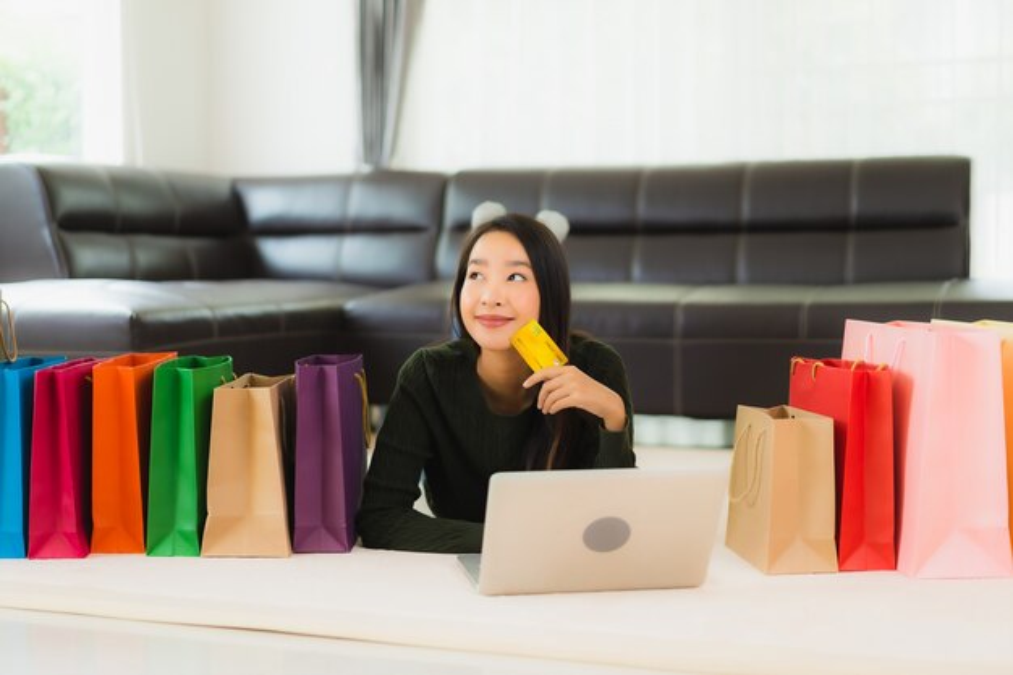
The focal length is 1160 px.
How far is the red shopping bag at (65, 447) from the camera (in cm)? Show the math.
Endpoints: (64, 362), (57, 558)
Actual size ≈ 25.0 cm
Size in pixels = √((64 - 57)² + (558 - 362)²) = 196 px
Depth = focal length · actual size / size in pixels = 1160 · 25.0 / 196 = 148.0 cm
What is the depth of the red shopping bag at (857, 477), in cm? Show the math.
Endpoints: (839, 358), (844, 571)
Actual size ≈ 25.7 cm
Size in pixels = √((844 - 839)² + (571 - 358)²) = 213 px
Depth = focal length · actual size / size in pixels = 1160 · 25.7 / 213 = 140.0 cm
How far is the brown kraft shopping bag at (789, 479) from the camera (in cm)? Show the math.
Endpoints: (782, 405), (781, 574)
Actual size ≈ 20.2 cm
Size in pixels = √((782 - 781)² + (574 - 405)²) = 169 px
Depth = focal length · actual size / size in pixels = 1160 · 20.2 / 169 = 138.7 cm
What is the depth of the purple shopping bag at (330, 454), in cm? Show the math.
Endpoints: (331, 354), (330, 553)
Actual size ≈ 25.3 cm
Size in pixels = √((331 - 330)² + (553 - 354)²) = 199 px
Depth = focal length · actual size / size in pixels = 1160 · 25.3 / 199 = 147.5 cm
